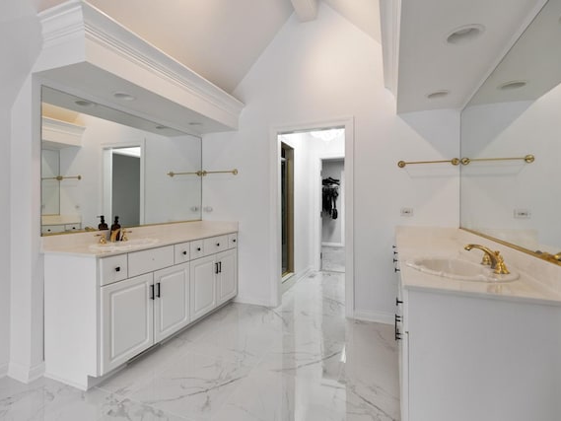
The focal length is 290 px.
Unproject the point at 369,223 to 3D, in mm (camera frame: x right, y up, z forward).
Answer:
(867, -127, 2832)

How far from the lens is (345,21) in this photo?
290cm

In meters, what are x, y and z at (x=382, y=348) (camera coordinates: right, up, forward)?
(0.81, -1.10, 2.30)

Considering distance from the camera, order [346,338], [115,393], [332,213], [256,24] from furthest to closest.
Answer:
[332,213] > [256,24] > [346,338] > [115,393]

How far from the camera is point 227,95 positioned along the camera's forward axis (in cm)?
296

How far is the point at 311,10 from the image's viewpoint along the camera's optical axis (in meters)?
2.89

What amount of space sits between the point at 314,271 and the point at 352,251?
2009 mm

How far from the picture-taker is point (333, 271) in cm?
486

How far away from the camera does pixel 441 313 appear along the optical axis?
43.5 inches

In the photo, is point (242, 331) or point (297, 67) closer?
point (242, 331)

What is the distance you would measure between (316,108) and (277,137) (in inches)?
20.2

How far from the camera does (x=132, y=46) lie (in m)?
1.91

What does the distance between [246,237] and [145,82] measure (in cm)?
184

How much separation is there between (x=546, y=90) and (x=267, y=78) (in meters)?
2.53

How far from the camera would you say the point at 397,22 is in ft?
4.46

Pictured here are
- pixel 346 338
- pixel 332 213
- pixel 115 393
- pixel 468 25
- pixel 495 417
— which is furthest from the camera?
pixel 332 213

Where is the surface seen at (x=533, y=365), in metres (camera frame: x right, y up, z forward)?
(0.87, -0.53, 1.01)

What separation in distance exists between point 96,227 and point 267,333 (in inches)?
67.9

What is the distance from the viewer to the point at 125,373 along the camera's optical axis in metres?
1.93

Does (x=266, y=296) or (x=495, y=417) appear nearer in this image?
(x=495, y=417)

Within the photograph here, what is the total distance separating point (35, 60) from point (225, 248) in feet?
6.93

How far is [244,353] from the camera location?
7.23ft

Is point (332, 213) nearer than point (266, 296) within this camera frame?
No
